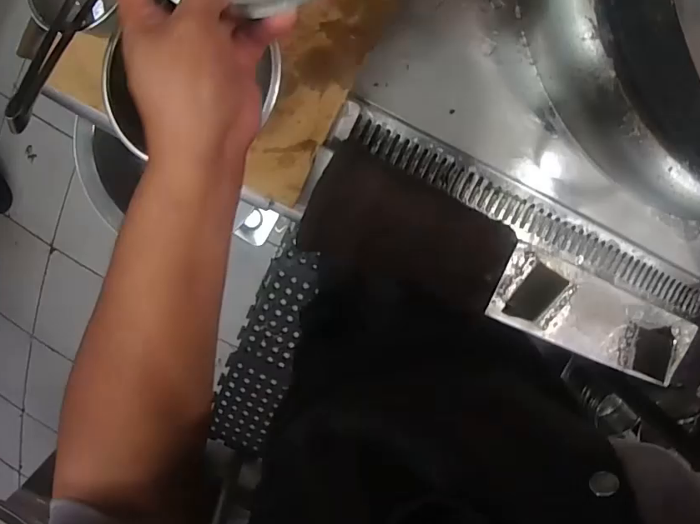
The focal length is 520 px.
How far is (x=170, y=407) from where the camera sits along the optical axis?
0.870ft

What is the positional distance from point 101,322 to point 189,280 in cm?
5.9

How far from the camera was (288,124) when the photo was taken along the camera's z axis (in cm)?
43.1

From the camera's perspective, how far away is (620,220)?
50.9 centimetres

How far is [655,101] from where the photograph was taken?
382 mm

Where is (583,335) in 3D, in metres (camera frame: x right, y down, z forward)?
(0.230, 0.080, 0.479)

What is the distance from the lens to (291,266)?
1.259 m

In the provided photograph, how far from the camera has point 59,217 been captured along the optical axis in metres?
1.206

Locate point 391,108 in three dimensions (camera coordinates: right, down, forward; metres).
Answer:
(0.039, -0.148, 0.485)

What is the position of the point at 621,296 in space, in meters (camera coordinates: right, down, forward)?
(0.287, 0.044, 0.498)

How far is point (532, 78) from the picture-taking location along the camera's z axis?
473 millimetres

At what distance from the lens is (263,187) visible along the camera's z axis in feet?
1.464

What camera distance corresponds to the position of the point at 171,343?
0.855 ft
